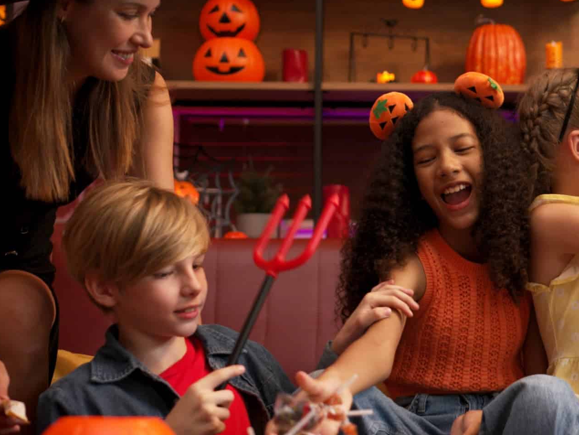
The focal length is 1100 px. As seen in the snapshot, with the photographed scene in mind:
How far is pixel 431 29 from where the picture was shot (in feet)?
15.4

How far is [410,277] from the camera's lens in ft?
6.40

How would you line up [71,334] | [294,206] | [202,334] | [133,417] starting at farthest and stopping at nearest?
1. [294,206]
2. [71,334]
3. [202,334]
4. [133,417]

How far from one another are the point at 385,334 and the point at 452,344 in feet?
0.62

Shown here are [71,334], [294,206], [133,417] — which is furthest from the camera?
[294,206]

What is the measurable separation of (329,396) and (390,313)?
0.44 meters

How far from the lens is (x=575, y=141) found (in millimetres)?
1968

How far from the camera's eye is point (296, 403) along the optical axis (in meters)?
1.26

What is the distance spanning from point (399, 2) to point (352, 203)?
2.96 ft

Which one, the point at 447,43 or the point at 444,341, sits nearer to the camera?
the point at 444,341

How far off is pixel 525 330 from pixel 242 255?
0.90 metres

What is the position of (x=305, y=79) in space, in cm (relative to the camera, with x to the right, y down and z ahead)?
(7, -55, 444)

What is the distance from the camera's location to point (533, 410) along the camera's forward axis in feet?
4.89

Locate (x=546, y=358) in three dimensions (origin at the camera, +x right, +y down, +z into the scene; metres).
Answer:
(0.47, 0.26, 1.99)

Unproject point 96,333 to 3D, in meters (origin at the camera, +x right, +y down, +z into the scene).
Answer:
(-0.44, 0.27, 2.60)

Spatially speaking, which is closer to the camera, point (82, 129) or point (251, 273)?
point (82, 129)

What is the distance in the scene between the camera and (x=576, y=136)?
1966 mm

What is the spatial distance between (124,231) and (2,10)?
9.88 feet

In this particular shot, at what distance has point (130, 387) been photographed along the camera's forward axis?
1656 millimetres

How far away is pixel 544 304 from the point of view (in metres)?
1.92

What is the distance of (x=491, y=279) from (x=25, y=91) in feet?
2.77

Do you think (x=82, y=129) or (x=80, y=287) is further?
(x=80, y=287)

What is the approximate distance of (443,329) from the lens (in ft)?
6.31
